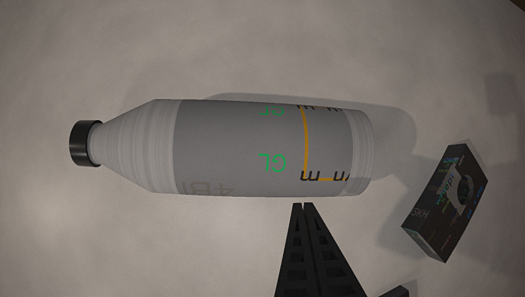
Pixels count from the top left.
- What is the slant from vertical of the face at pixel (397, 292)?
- 0 deg
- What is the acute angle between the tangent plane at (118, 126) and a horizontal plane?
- 33 deg
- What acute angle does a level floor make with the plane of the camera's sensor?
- 8 deg
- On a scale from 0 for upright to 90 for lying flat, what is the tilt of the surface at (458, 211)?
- 90 deg
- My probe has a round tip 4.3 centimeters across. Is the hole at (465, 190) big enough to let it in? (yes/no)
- no
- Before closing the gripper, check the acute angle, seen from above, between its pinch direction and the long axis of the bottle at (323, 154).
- 2 deg
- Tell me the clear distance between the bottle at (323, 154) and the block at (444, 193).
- 7.3 centimeters
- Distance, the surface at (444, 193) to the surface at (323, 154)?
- 13.2 centimeters
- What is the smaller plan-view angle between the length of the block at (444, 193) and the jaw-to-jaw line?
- 48 deg
